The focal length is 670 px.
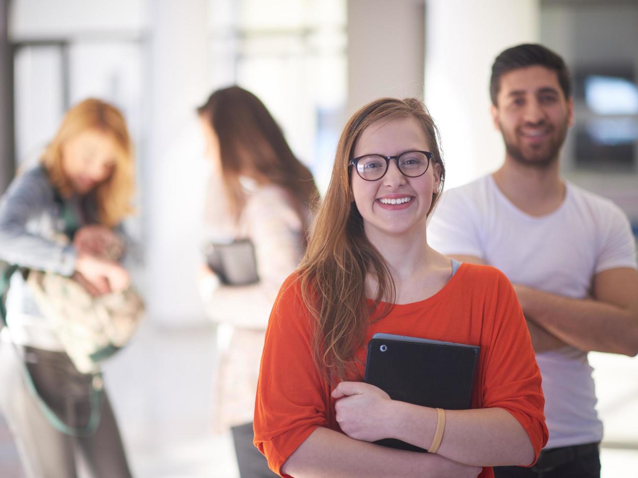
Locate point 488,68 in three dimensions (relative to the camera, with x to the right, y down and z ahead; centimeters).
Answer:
(89, -90, 350)

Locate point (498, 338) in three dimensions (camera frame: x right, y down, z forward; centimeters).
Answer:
(35, 20, 131)

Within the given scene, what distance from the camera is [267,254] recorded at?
2189 millimetres

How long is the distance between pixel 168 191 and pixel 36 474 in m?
5.43

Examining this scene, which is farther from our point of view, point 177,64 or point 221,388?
point 177,64

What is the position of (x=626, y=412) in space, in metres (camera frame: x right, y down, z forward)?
(2.23, 1.26, 4.81)

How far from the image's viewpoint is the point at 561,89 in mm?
1848

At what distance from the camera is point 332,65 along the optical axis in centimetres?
1073

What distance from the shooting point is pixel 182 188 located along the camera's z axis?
7.72 meters

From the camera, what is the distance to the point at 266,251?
2.19 m

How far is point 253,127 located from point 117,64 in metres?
9.33

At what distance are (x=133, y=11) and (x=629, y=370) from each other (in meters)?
8.58

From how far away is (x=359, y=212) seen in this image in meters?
1.47

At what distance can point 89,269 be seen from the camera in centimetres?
265

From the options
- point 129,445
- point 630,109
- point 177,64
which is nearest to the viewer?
point 129,445

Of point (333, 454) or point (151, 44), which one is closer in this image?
point (333, 454)

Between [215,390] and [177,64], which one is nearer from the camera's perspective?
[215,390]

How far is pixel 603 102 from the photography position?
450 inches

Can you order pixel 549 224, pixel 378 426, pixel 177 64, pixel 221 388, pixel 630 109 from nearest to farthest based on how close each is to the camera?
pixel 378 426 → pixel 549 224 → pixel 221 388 → pixel 177 64 → pixel 630 109

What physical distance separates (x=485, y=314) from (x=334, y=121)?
9964 millimetres

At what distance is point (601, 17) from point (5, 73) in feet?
32.3

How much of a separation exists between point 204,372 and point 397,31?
346 cm

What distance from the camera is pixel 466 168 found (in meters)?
3.54
